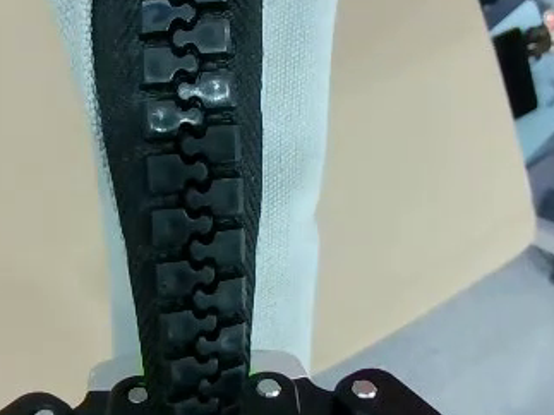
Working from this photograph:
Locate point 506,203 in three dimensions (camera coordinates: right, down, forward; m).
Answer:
(0.220, -0.001, 0.570)

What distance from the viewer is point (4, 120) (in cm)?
40.7

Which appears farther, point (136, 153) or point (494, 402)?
point (494, 402)

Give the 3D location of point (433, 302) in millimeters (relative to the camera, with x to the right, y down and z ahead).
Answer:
(146, 89, 565)

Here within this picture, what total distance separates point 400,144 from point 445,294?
15.3cm

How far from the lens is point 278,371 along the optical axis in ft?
0.371

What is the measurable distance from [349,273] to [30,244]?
0.261 m

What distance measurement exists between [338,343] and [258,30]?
1.558 ft

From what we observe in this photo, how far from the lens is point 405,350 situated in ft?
5.527

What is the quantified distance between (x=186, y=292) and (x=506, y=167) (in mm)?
523

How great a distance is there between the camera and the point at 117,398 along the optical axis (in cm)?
10.3

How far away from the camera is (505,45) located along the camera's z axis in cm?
106.5

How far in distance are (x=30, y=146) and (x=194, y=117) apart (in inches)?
14.50

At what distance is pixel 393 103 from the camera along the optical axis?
19.80 inches

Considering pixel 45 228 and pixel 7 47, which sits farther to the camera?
pixel 45 228

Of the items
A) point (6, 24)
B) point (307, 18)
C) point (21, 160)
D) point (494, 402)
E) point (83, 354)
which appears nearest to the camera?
point (307, 18)

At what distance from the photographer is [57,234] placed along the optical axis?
44.0 centimetres

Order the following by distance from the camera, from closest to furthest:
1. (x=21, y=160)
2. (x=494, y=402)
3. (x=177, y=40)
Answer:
1. (x=177, y=40)
2. (x=21, y=160)
3. (x=494, y=402)

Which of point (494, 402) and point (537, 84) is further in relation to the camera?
point (494, 402)

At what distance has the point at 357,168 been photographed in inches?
19.94

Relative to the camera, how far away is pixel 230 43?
0.089 meters

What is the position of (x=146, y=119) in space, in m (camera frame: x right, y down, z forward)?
(-0.019, -0.013, 0.089)
